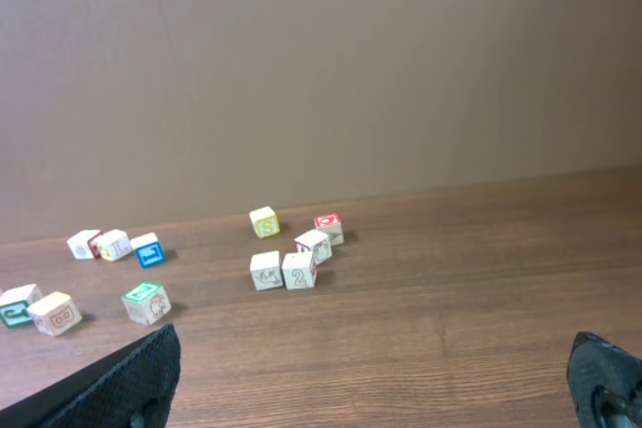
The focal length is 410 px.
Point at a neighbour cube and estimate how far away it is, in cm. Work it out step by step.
Pixel: (147, 302)
Endpoints: (128, 312), (165, 293)
Span in the image = sqrt((165 - 128)**2 + (312 - 293)**2) = 42 px
Physical span ~ 4.1 cm
Distance = focal length * physical span / span in the image = 410 * 4.1 / 42 = 40.0 cm
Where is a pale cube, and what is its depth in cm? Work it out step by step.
Pixel: (266, 261)
Endpoints: (263, 254), (269, 287)
Span in the image = sqrt((269 - 263)**2 + (287 - 254)**2) = 34 px
Physical span ~ 3.7 cm
Distance = focal length * physical span / span in the image = 410 * 3.7 / 34 = 44.6 cm
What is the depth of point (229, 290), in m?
0.455
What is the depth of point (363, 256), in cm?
49.0
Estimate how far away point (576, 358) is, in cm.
9.1
